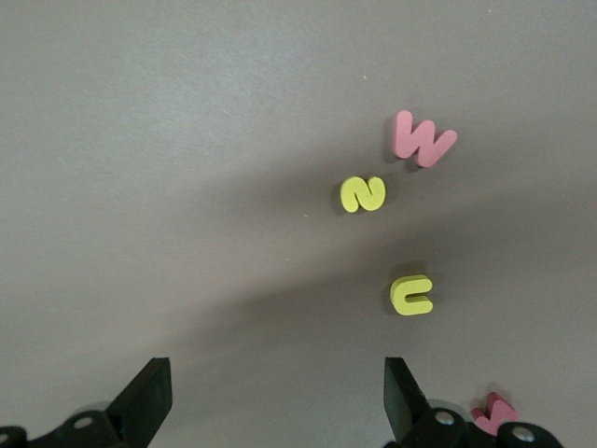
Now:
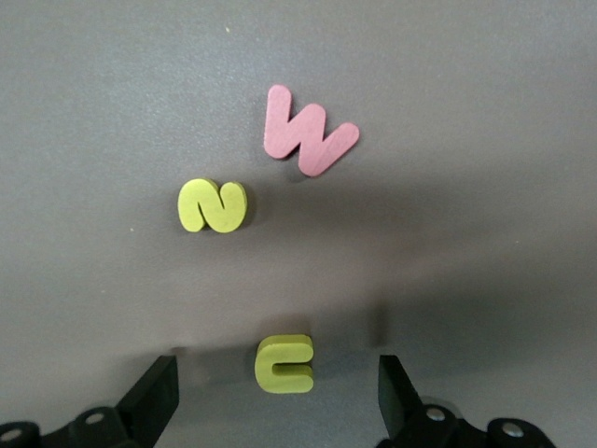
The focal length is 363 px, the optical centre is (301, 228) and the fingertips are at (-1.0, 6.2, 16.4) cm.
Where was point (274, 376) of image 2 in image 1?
[406, 303]
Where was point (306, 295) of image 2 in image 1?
[423, 247]
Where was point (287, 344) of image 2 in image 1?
[414, 281]
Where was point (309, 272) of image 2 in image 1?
[424, 232]
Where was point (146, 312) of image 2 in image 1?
[318, 270]
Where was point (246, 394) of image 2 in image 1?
[386, 318]
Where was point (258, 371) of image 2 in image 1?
[396, 301]
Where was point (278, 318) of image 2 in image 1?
[405, 265]
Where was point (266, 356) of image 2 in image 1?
[401, 290]
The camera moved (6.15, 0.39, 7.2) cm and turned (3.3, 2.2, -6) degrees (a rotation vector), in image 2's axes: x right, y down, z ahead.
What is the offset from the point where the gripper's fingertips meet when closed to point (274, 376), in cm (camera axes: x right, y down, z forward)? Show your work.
Same point in image 1: (406, 303)
Lens distortion: small
Without the rotation = (406, 303) rotated by (-3.3, -2.2, 6) degrees = (383, 334)
Shift in x = 383 - 274 = 109 px
Pixels from centre = 383 - 301 = 82 px
Depth = (focal length * move right - pixels from centre * move ahead) / shift = (363 * 6.15 - 82 * 7.2) / 109 = (2232.45 - 590.4) / 109 = 1642.05 / 109 = 15.1 cm
Right of the camera = (x - centre x) * depth / focal length = (274 - 301) * 15.1 / 363 = -1.1 cm
Down from the camera = (y - centre y) * depth / focal length = (376 - 228) * 15.1 / 363 = 6.2 cm
Offset = (right, down, depth) - fingertips = (-1.1, 6.2, 15.1) - (-1.0, 6.2, 16.4) = (-0.1, 0.0, -1.3) cm
Between the fingers? yes
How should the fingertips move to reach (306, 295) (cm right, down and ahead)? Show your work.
Same point in image 1: (423, 247)
Lens distortion: small
Without the rotation = (423, 247) rotated by (-3.3, -2.2, 6) degrees = (405, 280)
Shift in x = 405 - 306 = 99 px
Pixels from centre = 405 - 301 = 104 px
Depth = (focal length * move right - pixels from centre * move ahead) / shift = (363 * 6.15 - 104 * 7.2) / 99 = (2232.45 - 748.8) / 99 = 1483.65 / 99 = 15.0 cm
Right of the camera = (x - centre x) * depth / focal length = (306 - 301) * 15.0 / 363 = 0.2 cm
Down from the camera = (y - centre y) * depth / focal length = (295 - 228) * 15.0 / 363 = 2.8 cm
Offset = (right, down, depth) - fingertips = (0.2, 2.8, 15.0) - (-1.0, 6.2, 16.4) = (1.2, -3.4, -1.4) cm
Between the fingers? no
